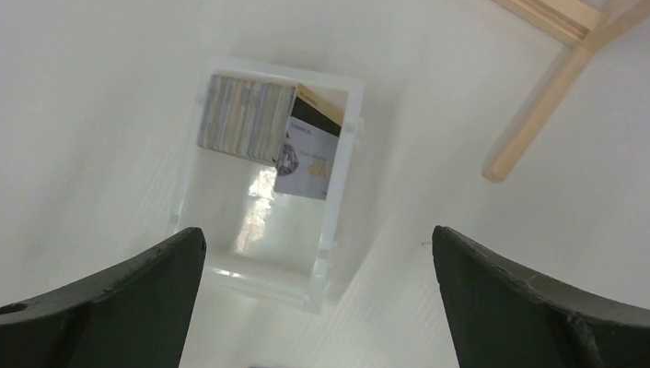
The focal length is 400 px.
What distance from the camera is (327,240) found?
289 mm

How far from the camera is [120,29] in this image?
38.4 centimetres

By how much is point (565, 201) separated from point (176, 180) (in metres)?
0.343

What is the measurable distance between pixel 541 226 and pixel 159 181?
342 mm

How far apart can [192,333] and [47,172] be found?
0.703 feet

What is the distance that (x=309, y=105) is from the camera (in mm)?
291

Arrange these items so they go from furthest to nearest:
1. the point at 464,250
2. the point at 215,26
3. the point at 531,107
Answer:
the point at 215,26, the point at 531,107, the point at 464,250

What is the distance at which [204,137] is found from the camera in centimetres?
28.4

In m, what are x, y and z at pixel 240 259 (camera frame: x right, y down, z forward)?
(-0.077, 0.069, 0.360)

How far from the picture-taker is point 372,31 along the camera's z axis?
14.01 inches

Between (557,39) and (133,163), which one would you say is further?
(133,163)

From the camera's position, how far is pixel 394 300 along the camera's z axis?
1.126 feet

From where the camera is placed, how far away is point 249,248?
0.360m

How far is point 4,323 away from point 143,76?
36.4 centimetres

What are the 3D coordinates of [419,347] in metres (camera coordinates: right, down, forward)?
(0.081, 0.140, 0.339)

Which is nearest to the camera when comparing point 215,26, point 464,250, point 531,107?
point 464,250

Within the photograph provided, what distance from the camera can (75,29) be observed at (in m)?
0.390

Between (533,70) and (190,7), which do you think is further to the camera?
(190,7)

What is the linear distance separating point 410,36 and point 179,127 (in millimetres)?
227

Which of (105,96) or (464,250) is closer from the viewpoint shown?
(464,250)

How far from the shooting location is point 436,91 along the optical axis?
34.7 centimetres

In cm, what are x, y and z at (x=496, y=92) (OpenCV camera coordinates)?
(14.7, -7.8, 34.1)

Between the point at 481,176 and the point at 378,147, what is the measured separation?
91mm
